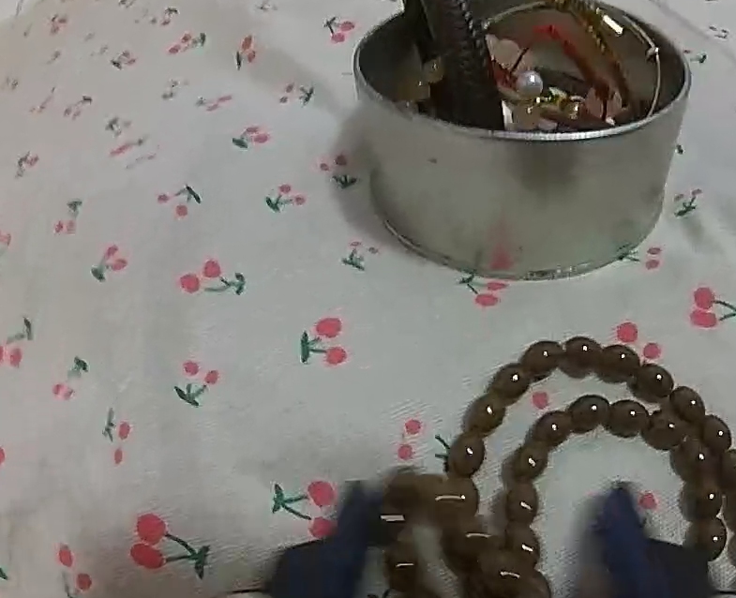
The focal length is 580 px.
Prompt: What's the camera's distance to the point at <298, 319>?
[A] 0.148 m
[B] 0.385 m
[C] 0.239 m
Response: A

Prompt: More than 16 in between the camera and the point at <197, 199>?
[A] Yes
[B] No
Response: B

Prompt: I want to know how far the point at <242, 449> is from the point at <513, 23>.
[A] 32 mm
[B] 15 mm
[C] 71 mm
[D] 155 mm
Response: D

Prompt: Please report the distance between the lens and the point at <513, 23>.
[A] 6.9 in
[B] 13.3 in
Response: A

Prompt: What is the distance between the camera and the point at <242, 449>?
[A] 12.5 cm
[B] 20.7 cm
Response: A

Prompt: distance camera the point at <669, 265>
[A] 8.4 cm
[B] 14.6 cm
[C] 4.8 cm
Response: B

